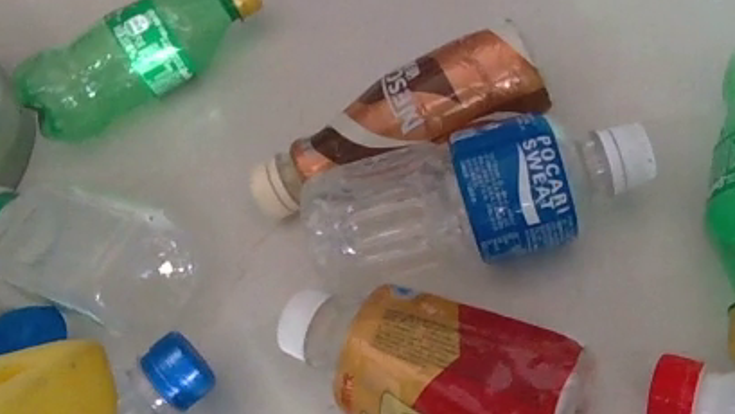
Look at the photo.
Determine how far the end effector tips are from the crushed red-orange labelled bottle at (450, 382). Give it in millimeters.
175
